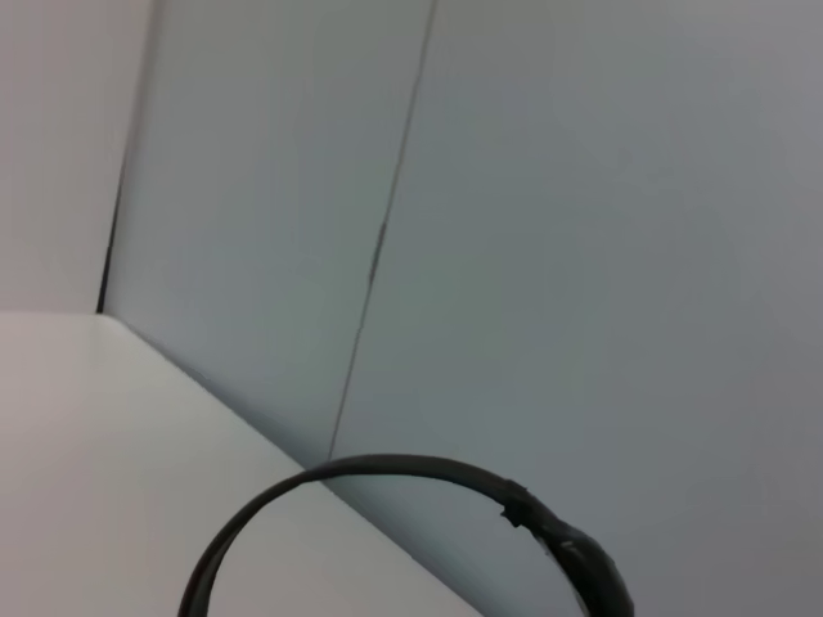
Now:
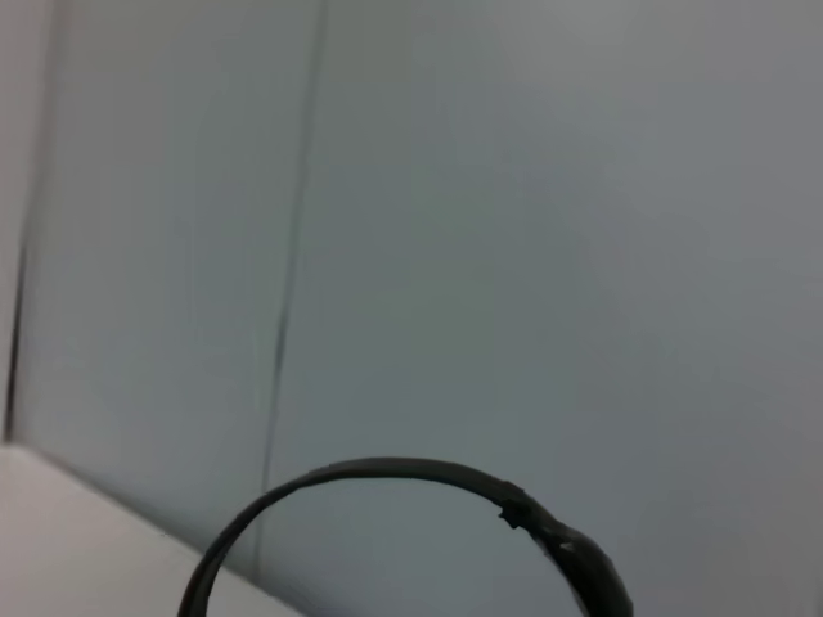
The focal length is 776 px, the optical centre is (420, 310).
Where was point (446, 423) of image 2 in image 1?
[540, 359]
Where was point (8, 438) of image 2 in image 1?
[99, 309]
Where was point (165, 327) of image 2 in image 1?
[262, 220]
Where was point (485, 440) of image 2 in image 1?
[579, 382]
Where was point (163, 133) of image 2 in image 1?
[286, 18]
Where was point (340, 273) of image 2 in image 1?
[449, 187]
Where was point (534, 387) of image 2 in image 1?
[644, 335]
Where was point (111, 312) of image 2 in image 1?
[211, 199]
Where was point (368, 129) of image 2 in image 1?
[504, 34]
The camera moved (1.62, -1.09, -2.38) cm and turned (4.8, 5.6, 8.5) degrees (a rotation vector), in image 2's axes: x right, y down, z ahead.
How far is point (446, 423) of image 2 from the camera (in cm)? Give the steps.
Match in image 1: (540, 359)
Lens distortion: small
Corrected for the turn = (540, 359) rotated by (-4.8, -5.6, -8.5) degrees = (475, 411)
Parallax in x = 475 - 446 = 29 px
Pixels from centre = 475 - 420 = 55 px
Depth = (focal length * move right - pixels from centre * move ahead) / parallax = (776 * 1.62 - 55 * (-2.38)) / 29 = (1257.12 - (-130.9)) / 29 = 1388.02 / 29 = 47.9 cm
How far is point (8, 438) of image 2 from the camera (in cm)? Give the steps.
Match in image 1: (99, 309)
Lens distortion: small
Corrected for the turn = (99, 309) rotated by (-4.8, -5.6, -8.5) degrees = (13, 431)
Parallax in y = 431 - 438 = -7 px, too small to triangulate
Depth by eye ≈ 82.4 cm
